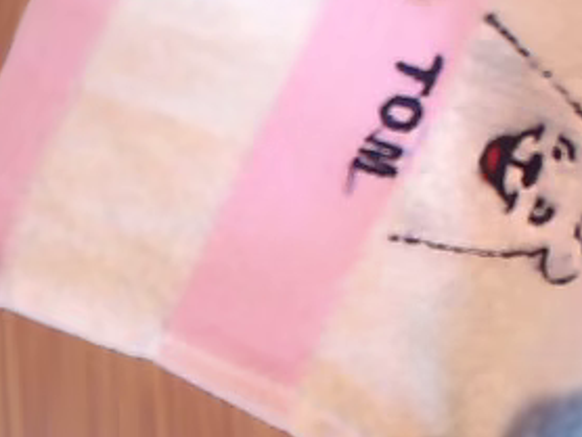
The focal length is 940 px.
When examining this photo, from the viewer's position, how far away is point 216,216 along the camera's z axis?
0.449 ft

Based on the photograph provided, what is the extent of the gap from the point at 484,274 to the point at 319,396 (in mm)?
28

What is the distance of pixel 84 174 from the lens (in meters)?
0.14

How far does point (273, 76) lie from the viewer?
0.447 ft

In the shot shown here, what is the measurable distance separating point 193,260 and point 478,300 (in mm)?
41

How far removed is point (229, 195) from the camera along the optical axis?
137 millimetres

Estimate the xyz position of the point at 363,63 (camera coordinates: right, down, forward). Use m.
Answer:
(0.010, -0.021, 0.132)

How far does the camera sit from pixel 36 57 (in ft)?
0.48

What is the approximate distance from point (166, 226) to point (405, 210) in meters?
0.04

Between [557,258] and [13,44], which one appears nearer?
[557,258]

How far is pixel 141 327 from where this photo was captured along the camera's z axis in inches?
5.42

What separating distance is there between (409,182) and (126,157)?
4.2 centimetres

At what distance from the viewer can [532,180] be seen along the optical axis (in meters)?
0.12

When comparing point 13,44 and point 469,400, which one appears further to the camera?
point 13,44

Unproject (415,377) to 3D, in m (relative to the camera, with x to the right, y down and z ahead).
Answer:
(0.017, 0.021, 0.126)

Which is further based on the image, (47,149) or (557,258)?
(47,149)

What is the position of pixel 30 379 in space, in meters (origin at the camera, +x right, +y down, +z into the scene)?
(-0.037, 0.023, 0.141)

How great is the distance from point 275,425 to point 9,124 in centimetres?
5.9

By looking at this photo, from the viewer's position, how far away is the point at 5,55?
0.15m

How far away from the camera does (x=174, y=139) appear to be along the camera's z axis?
14.0 cm

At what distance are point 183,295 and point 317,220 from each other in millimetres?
22
